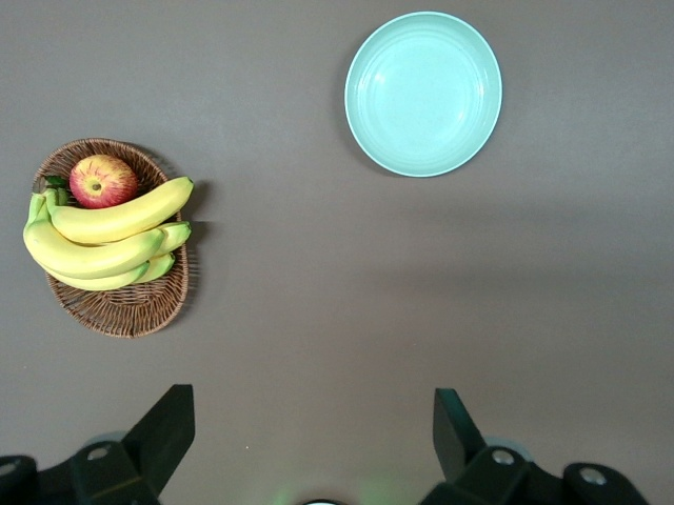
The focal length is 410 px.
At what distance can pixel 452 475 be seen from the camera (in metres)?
0.121

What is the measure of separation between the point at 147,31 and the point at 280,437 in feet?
2.034

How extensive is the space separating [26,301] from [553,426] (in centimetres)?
83.9

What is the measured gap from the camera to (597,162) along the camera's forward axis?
0.553 meters

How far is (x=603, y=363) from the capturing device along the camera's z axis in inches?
24.32

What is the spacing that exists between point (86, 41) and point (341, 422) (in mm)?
651

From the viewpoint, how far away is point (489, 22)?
0.517 m

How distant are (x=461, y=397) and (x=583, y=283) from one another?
0.816ft

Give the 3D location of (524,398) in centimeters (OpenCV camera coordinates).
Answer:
(28.8, 22.1, 63.3)

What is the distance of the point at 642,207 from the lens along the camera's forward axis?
0.566m

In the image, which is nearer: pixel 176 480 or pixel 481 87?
pixel 481 87

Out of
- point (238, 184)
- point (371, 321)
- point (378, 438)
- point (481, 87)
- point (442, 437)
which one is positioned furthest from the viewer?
point (378, 438)

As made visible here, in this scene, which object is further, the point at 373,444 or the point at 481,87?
the point at 373,444

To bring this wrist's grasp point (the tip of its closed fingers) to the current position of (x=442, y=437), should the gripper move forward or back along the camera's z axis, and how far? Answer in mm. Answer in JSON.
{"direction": "back", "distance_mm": 28}

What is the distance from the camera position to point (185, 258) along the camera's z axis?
561 mm

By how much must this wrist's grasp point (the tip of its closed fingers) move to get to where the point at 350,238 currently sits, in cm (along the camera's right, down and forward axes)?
(2.4, -8.9, 41.8)

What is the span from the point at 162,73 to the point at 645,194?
0.677 metres

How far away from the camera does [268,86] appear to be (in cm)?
53.8

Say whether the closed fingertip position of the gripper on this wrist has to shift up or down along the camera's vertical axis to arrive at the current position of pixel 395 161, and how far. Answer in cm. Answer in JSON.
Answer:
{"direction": "up", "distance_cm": 19.0}

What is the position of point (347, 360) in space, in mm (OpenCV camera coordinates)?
(10, 158, 625)

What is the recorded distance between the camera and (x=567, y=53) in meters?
0.523

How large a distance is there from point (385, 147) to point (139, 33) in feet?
1.161

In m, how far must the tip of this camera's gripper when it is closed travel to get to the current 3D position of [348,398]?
0.502

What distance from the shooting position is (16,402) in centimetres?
65.3

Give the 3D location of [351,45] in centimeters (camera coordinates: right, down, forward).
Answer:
(1.4, -27.4, 52.6)

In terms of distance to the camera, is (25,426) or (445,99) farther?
(25,426)

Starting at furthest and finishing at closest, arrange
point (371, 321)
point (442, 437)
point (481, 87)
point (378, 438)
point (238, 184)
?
point (378, 438) > point (371, 321) > point (238, 184) > point (481, 87) > point (442, 437)
